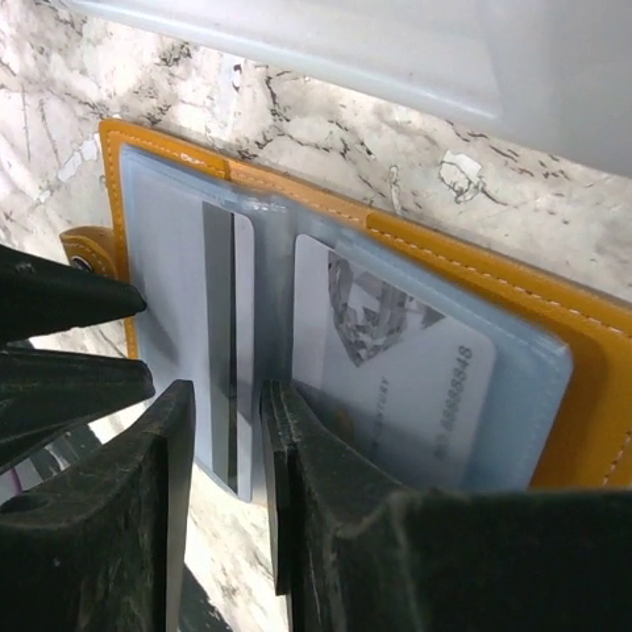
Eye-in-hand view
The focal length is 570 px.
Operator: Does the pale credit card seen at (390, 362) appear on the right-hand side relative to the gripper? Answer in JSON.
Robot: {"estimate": true}
